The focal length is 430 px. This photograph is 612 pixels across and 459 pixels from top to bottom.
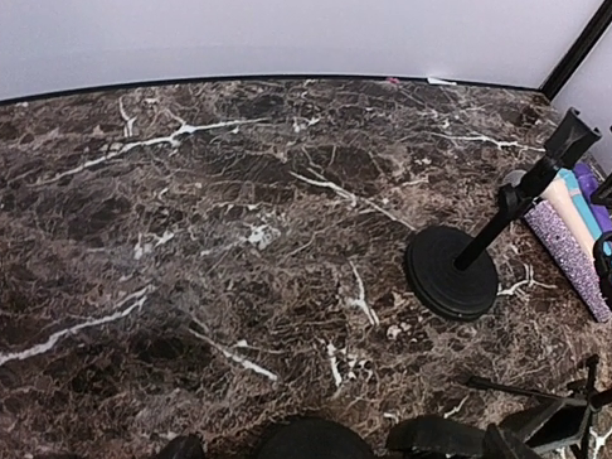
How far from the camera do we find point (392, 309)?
1.354 ft

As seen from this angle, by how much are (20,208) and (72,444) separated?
0.23 metres

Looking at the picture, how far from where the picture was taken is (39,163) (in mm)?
401

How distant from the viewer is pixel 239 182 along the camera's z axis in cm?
45.4

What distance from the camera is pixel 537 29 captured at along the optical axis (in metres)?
0.69

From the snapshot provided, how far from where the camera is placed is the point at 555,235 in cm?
49.9

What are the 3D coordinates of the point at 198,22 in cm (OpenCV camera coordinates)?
(-13.7, -25.7, 48.7)

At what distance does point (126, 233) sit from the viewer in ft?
1.27

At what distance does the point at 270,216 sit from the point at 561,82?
78.4 centimetres

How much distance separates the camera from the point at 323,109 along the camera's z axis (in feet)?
1.84

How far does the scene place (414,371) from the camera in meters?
0.38

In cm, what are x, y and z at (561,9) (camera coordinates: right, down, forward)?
(48.4, -42.6, 65.5)

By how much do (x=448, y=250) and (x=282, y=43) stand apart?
35.5 cm

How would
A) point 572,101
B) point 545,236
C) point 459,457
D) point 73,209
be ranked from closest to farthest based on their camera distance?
point 459,457 < point 73,209 < point 545,236 < point 572,101

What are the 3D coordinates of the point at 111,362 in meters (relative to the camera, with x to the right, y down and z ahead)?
(-0.159, 0.107, 0.317)

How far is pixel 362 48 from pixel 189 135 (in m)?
0.31

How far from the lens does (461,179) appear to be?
1.818ft

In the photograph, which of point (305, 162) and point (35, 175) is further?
point (305, 162)

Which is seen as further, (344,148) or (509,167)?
(509,167)

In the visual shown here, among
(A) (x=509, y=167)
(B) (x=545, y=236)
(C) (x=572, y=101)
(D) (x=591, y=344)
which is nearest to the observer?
(D) (x=591, y=344)

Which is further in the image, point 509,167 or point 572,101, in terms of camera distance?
point 572,101

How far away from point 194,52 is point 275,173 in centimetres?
21.0

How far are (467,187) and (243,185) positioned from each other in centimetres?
29.8
